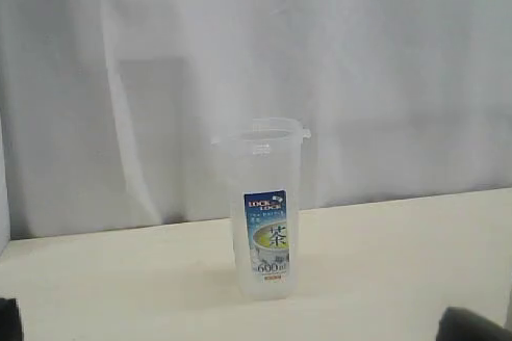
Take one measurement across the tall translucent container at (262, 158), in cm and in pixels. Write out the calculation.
True span ~ 18.1 cm
Edges: (264, 119), (264, 298)
Span in the image = 298 - 119 = 179 px
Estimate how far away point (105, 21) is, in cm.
57.1
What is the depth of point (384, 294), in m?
0.505
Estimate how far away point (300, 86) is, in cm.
63.5
